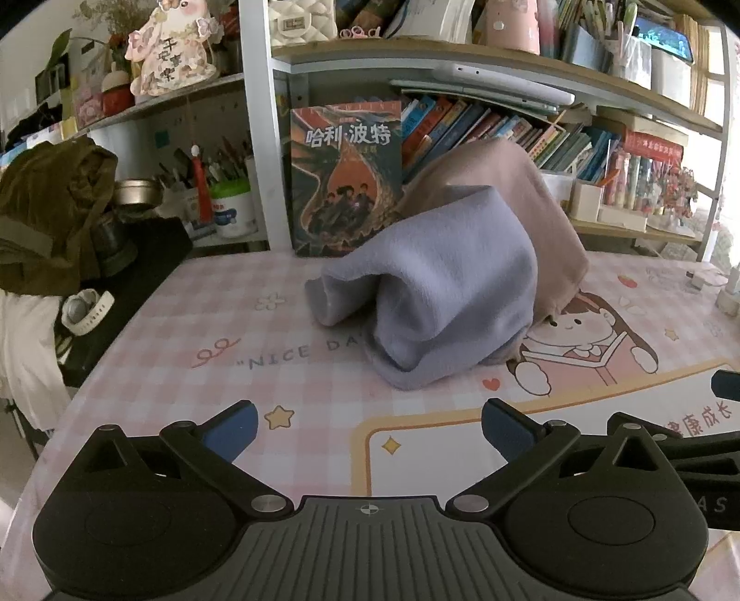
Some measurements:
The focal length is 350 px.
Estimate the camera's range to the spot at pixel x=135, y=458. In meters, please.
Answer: Approximately 0.066 meters.
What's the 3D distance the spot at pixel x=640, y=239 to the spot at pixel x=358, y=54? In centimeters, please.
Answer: Approximately 62.8 centimeters.
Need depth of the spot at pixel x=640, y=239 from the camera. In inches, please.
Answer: Approximately 20.8 inches.
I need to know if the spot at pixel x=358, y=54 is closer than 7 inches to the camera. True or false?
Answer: False.
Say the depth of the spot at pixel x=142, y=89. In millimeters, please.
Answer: Approximately 353 millimeters.
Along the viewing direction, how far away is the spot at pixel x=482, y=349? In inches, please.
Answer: Approximately 11.8 inches.
